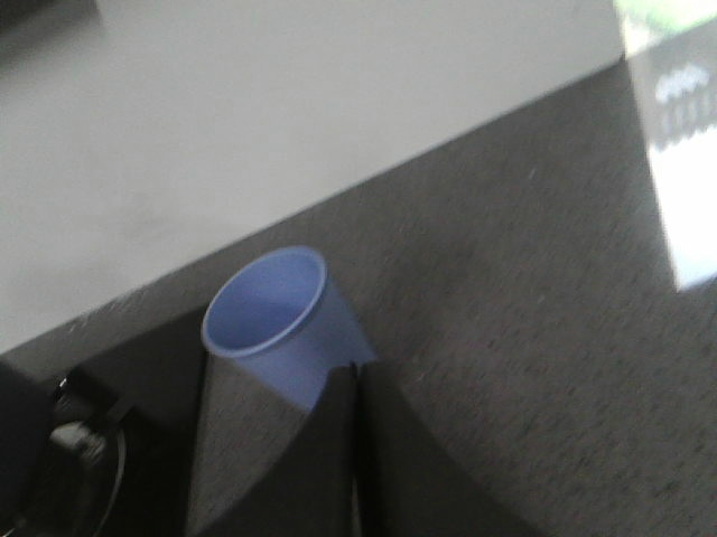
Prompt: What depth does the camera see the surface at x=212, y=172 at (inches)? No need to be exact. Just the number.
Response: 22

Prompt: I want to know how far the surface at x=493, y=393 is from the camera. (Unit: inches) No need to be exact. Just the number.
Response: 13

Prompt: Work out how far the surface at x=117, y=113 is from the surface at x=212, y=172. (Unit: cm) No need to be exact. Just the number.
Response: 10

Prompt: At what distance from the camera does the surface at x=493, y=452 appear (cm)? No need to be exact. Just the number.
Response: 31

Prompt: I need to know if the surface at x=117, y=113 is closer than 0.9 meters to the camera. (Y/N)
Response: Y

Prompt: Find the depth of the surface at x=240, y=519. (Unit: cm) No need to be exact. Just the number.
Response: 6

